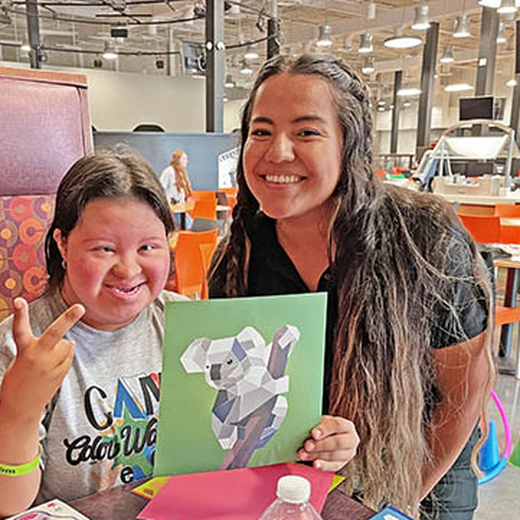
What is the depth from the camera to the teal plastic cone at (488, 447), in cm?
292.2
